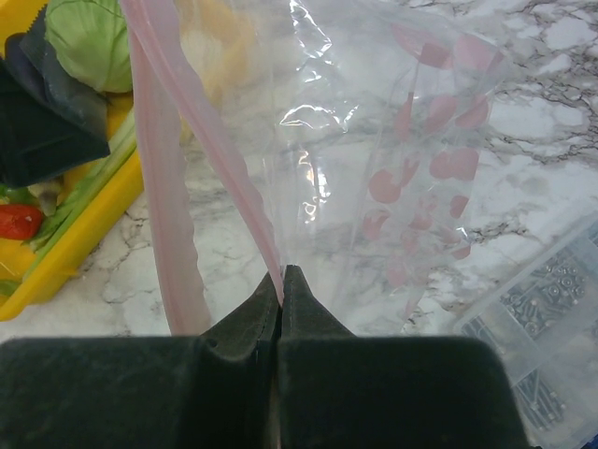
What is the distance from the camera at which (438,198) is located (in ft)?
1.277

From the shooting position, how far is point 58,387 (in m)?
0.031

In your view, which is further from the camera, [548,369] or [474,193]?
[474,193]

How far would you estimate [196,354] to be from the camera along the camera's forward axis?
0.038 m

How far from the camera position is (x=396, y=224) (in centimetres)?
38.6

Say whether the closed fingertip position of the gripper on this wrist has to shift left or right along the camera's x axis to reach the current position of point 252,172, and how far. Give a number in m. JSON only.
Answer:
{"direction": "left", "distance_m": 0.047}

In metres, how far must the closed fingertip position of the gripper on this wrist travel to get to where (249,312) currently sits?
0.054

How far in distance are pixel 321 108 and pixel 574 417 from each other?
387 millimetres

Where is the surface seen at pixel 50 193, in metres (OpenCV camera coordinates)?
(-0.254, -0.034, 0.369)

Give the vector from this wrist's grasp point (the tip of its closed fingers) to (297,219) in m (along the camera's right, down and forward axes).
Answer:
(0.002, -0.027, 0.242)

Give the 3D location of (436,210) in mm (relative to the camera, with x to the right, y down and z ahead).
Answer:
(143, -17, 387)

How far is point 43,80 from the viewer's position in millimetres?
377

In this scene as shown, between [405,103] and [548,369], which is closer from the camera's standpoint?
[548,369]

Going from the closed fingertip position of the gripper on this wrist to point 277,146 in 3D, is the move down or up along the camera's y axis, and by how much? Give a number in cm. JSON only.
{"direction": "up", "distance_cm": 10.8}

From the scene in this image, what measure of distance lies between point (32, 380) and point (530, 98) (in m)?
0.493

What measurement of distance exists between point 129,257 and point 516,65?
48.2 centimetres

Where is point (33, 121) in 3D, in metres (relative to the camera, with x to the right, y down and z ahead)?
(-0.187, -0.074, 0.253)

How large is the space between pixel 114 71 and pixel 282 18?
0.206 metres

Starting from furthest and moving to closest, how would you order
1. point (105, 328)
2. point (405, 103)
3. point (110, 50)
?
1. point (405, 103)
2. point (105, 328)
3. point (110, 50)

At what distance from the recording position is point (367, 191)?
0.394 m

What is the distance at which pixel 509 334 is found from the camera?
33.1cm

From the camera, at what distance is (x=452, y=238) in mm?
381

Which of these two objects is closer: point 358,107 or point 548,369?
point 548,369

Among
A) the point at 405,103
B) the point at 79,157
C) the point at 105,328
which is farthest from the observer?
the point at 405,103

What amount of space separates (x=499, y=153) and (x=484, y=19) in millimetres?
168

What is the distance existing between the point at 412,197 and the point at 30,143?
338 millimetres

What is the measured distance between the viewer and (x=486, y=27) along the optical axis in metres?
0.424
